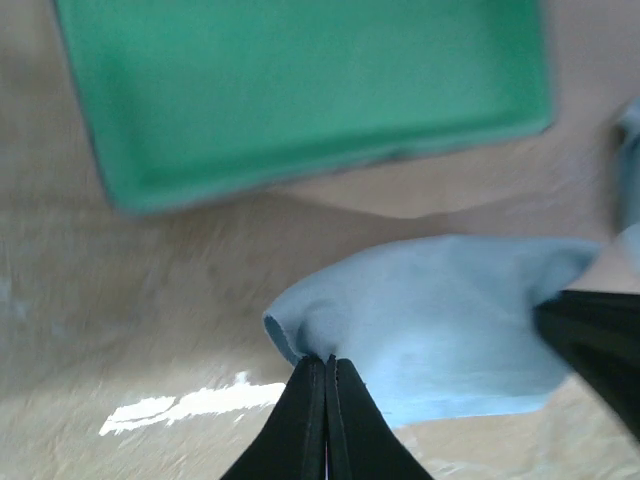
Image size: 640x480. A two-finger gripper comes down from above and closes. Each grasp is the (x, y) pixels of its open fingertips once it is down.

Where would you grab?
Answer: [[239, 143], [267, 206]]

